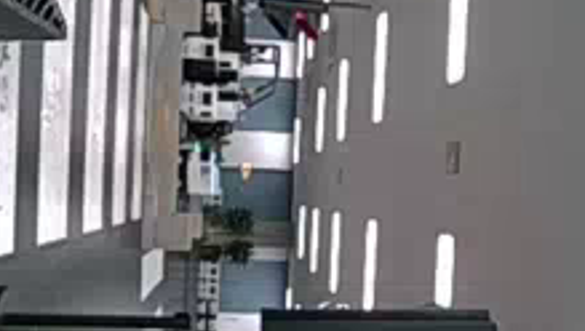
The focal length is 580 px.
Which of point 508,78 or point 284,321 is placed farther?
point 508,78

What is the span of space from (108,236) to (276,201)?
29.787 ft

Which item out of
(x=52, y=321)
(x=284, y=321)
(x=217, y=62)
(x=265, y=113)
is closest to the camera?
(x=284, y=321)

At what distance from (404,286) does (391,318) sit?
12.415ft

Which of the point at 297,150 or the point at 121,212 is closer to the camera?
the point at 121,212

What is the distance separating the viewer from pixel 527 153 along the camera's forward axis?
3.271m

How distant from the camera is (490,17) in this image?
3859 mm

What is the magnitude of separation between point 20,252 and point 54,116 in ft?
2.835

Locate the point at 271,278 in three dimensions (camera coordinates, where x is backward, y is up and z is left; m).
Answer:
(-13.577, -2.712, 0.519)

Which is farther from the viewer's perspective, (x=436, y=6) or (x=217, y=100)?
(x=217, y=100)

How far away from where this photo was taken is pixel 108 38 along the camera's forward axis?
4543 millimetres

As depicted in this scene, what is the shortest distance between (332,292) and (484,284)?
5282 mm

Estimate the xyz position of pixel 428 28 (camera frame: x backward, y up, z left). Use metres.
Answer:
(-5.085, 1.167, -1.158)

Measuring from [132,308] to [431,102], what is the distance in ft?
11.732

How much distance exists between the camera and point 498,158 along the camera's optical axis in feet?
11.826

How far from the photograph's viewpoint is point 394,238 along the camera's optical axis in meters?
5.740

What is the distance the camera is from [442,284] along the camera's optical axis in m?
4.392

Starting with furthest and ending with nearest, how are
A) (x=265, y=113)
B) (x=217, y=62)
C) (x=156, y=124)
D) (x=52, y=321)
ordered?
1. (x=265, y=113)
2. (x=217, y=62)
3. (x=156, y=124)
4. (x=52, y=321)

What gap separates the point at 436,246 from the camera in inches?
180.04

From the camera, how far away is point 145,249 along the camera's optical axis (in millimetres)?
6479

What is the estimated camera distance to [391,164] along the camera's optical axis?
595.7 centimetres

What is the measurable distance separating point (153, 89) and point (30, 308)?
13.690 ft

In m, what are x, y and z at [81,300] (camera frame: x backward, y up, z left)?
(-3.911, -0.940, 1.469)
